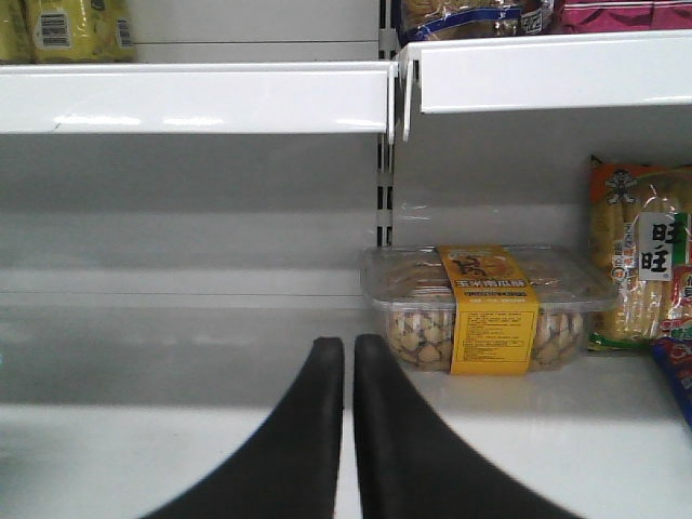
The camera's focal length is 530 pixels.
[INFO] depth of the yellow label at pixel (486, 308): 48.2 centimeters
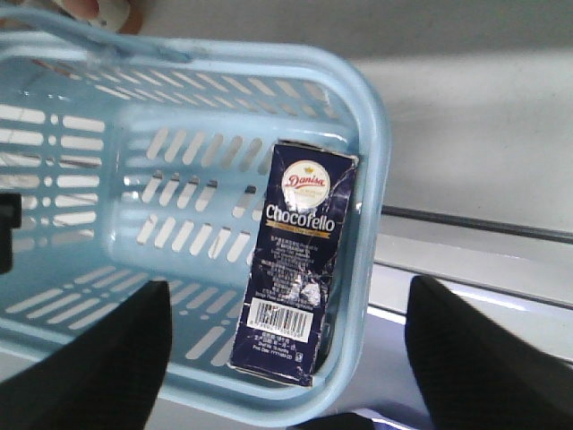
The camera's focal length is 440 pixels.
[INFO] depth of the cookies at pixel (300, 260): 20.7 centimeters
